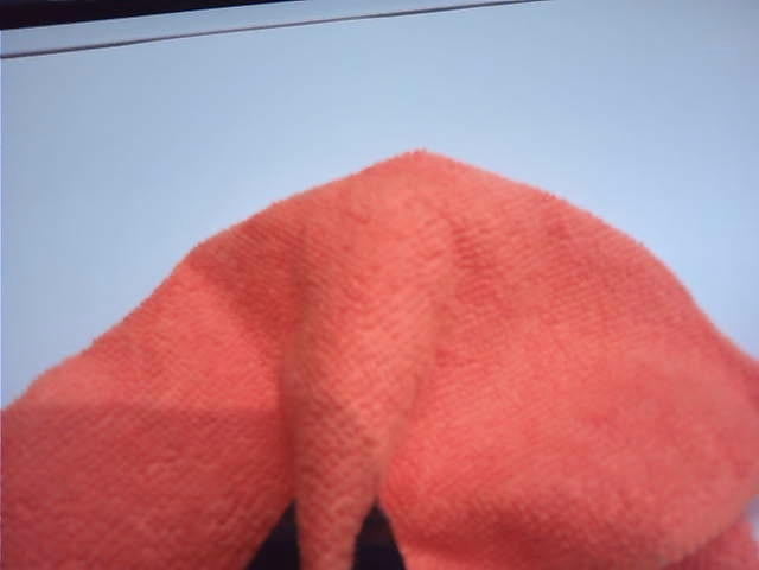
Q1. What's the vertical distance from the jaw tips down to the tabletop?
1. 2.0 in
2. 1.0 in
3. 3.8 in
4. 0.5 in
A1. 2

